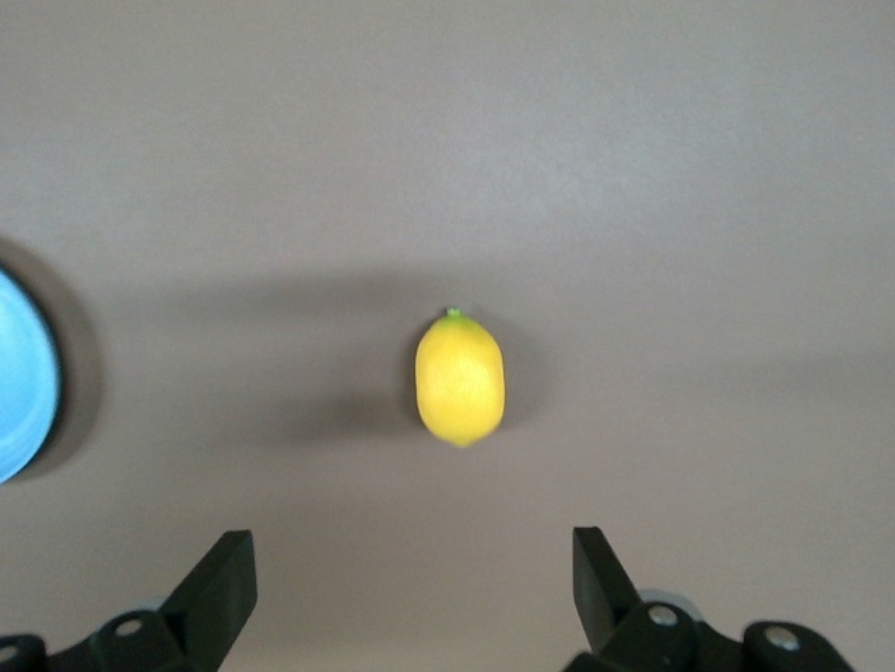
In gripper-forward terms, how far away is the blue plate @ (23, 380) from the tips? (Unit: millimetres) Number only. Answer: 234
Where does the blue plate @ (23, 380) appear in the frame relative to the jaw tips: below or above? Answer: above
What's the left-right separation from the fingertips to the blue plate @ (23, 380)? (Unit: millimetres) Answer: left 301
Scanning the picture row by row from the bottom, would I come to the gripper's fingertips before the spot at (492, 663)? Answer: no
